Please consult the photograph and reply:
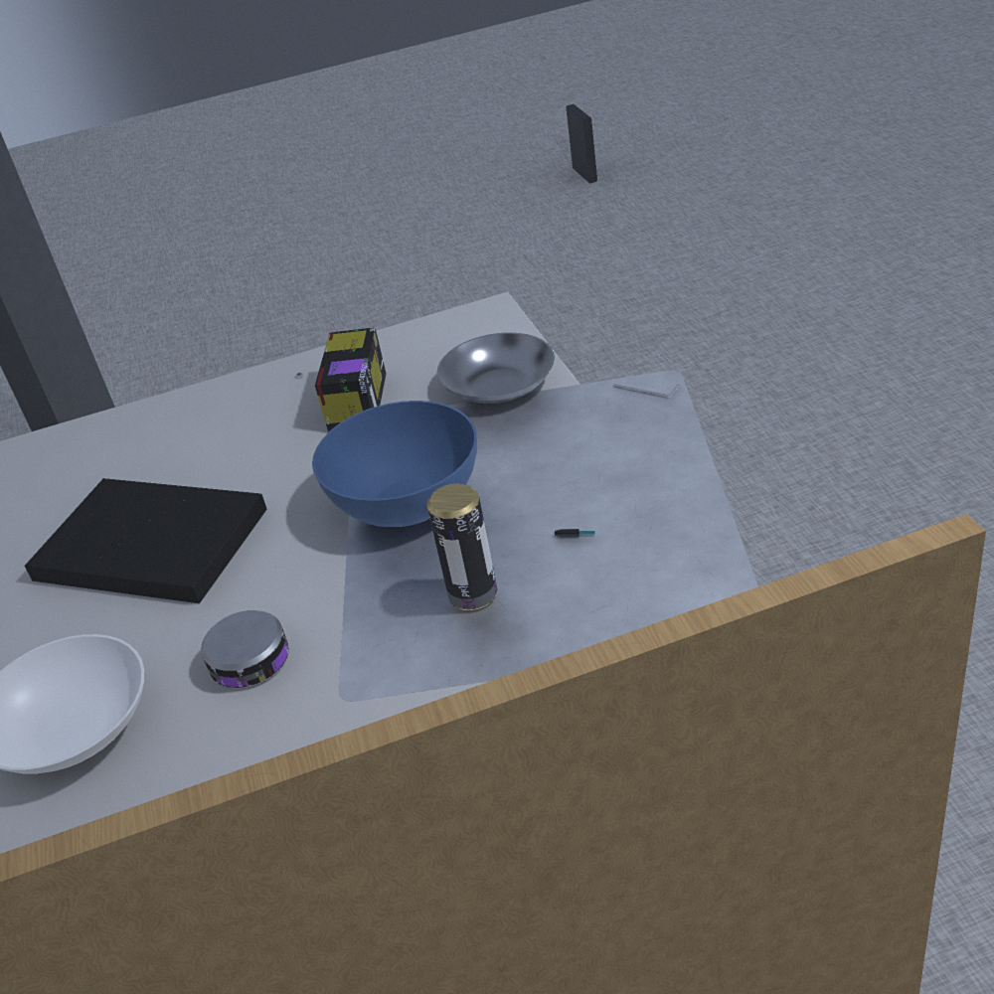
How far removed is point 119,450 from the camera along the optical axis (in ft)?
5.183

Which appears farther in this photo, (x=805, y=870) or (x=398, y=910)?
(x=805, y=870)

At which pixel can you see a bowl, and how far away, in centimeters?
(67, 702), 121.0 centimeters

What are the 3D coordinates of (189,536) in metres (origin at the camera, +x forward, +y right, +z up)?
(1.365, -0.357, -0.046)

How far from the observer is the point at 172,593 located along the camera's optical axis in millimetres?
1311

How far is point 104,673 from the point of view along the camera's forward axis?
1220mm

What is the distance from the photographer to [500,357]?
1.602m

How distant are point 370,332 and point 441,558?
1.599 feet

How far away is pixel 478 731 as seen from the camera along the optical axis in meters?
0.709

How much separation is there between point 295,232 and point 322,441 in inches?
110.72

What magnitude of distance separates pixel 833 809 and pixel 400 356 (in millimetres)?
978

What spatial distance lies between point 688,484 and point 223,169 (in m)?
3.704

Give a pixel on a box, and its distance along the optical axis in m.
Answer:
(350, 375), 1.498 m

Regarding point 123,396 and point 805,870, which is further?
point 123,396

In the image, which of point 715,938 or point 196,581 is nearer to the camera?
point 715,938

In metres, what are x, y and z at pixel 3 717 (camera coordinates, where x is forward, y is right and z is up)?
(1.185, -0.497, -0.222)

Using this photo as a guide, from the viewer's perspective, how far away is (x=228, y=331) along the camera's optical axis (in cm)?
352.7

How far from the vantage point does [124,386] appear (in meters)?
3.358

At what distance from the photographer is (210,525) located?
54.15 inches
